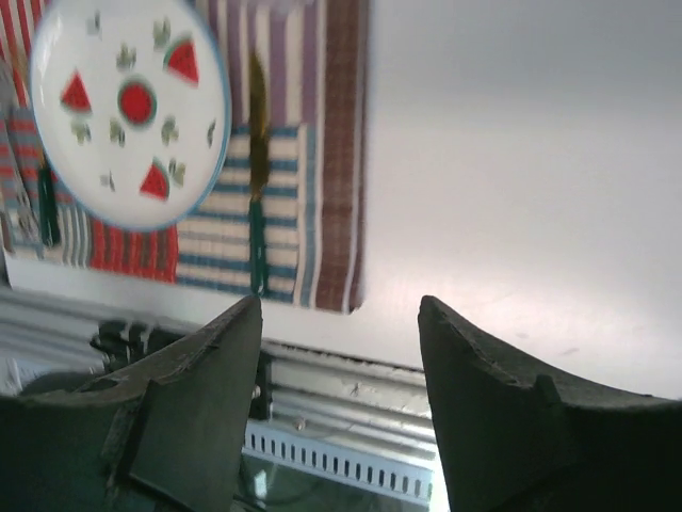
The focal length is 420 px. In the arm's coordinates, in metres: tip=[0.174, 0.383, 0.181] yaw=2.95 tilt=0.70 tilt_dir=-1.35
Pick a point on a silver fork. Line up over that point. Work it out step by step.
Silver fork: at (27, 218)
Going straight down, the gripper lands at: (414, 221)
Gap right in the image: about -0.406 m
Gap up in the image: about -0.022 m
Image right, in the arm's axes = (cos(yaw), sin(yaw)) = (cos(2.95), sin(2.95)) = (-0.982, 0.190)
Image up, in the arm's axes = (-sin(yaw), cos(yaw)) = (-0.190, -0.982)
Move = gap right * image right + gap up * image up = -0.406 * (-0.982, 0.190) + (-0.022) * (-0.190, -0.982) = (0.403, -0.056) m
Target = tip + move = (0.174, 0.383) + (0.403, -0.056) = (0.577, 0.327) m
Length of the move = sqrt(0.403^2 + (-0.056)^2) = 0.407 m
Lined up before the move (within 0.02 m)? 0.407 >= 0.02, so no
